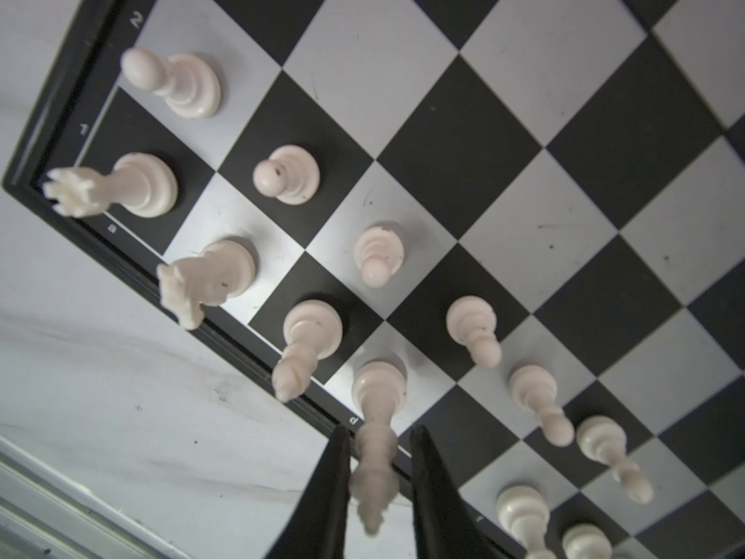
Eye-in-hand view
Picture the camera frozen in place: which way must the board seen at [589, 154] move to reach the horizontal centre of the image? left
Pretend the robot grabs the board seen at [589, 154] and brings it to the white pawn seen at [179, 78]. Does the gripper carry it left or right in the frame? left
